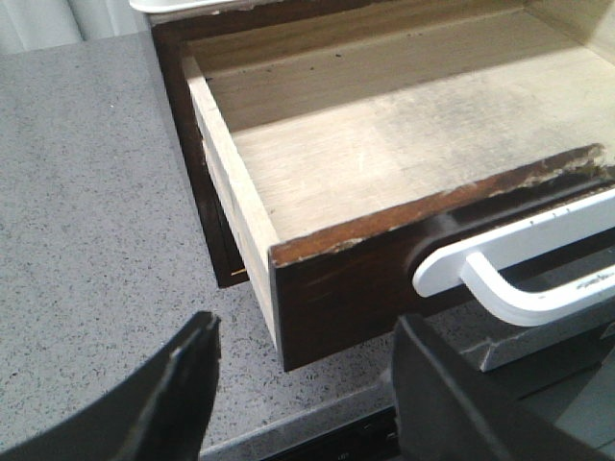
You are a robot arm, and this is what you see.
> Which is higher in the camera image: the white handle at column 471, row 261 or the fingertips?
In the camera image, the white handle at column 471, row 261 appears higher than the fingertips.
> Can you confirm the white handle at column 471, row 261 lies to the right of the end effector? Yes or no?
yes
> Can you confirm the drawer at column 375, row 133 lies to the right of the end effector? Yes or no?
yes
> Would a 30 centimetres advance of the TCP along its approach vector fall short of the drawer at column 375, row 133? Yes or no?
no
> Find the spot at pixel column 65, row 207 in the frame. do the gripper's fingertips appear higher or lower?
In the frame, the gripper's fingertips appear lower than the spot at pixel column 65, row 207.
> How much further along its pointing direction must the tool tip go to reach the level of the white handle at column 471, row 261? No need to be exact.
In the pointing direction, the distance still to close between the jaws and the white handle at column 471, row 261 is 3 inches.
